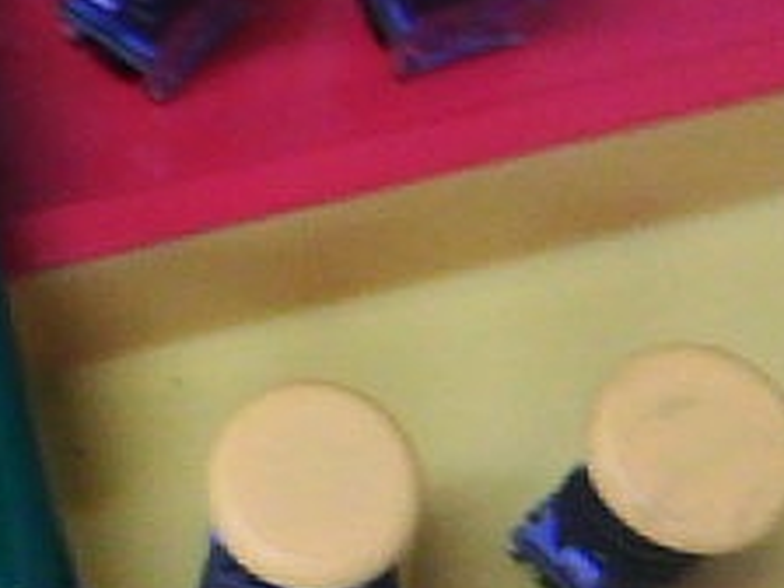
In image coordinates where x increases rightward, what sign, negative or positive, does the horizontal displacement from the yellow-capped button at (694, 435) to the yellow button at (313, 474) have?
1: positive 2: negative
2

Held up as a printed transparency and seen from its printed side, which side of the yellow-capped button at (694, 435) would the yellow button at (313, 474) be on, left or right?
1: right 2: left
2

